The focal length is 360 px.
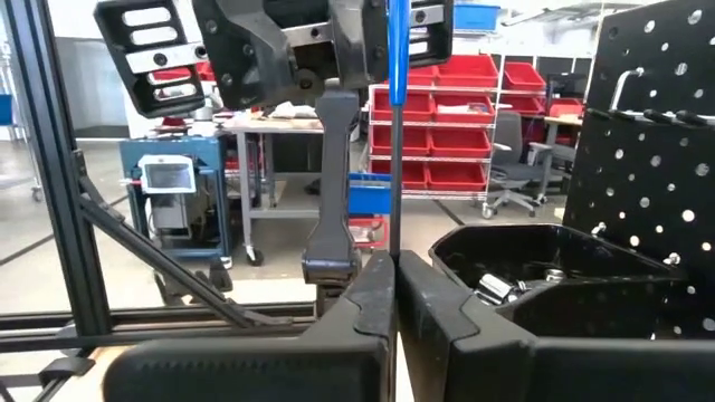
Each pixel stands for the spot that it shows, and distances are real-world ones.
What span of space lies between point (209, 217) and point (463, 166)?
230.4 cm

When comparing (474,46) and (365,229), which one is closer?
(365,229)

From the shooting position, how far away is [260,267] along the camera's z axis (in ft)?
7.712

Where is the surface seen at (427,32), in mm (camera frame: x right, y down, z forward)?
(40, -100, 210)

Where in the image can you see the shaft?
(392,241)

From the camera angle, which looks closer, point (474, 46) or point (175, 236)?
point (175, 236)

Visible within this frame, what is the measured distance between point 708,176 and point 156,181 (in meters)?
2.379

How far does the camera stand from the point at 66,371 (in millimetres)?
482

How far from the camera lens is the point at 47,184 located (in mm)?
462

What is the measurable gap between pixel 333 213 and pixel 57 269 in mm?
2570

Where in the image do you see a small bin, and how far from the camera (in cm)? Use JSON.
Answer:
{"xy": [546, 268], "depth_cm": 26.8}

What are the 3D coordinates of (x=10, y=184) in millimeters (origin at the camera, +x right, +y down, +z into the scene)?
(-3295, -172, 3379)

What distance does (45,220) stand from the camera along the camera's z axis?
118.89 inches

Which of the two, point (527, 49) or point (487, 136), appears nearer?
point (487, 136)

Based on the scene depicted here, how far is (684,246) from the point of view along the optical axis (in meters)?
0.196

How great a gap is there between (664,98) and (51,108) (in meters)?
0.605

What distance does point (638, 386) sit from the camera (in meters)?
0.036

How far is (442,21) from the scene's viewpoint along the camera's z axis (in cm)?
20.6

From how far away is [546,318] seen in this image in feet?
0.600
